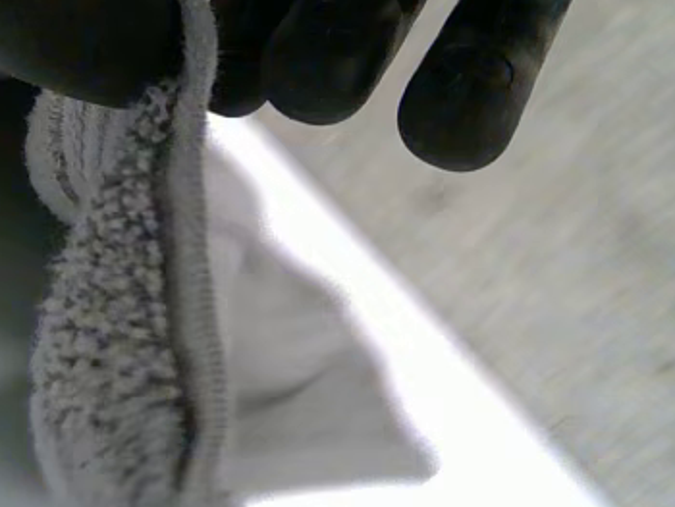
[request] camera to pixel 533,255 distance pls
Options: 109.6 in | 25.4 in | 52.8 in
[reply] 25.4 in
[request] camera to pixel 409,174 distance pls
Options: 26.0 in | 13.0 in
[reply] 26.0 in
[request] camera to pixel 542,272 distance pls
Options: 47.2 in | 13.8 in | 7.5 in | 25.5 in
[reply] 25.5 in
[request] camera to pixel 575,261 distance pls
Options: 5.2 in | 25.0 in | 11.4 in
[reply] 25.0 in
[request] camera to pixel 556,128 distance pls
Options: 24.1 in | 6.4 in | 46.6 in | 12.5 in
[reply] 24.1 in
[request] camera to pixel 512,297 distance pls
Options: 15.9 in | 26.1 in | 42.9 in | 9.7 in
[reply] 26.1 in
